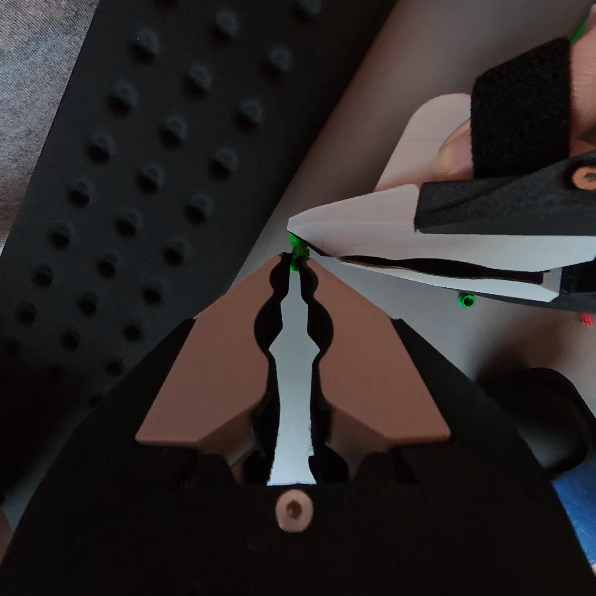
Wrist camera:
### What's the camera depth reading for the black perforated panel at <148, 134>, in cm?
13.2 centimeters

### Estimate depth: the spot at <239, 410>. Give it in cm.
7.1 centimeters

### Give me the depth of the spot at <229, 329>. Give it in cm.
9.3 centimeters

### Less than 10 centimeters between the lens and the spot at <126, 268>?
no

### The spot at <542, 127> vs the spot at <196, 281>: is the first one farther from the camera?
no

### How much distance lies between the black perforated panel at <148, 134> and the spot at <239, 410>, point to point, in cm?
12.2 centimeters

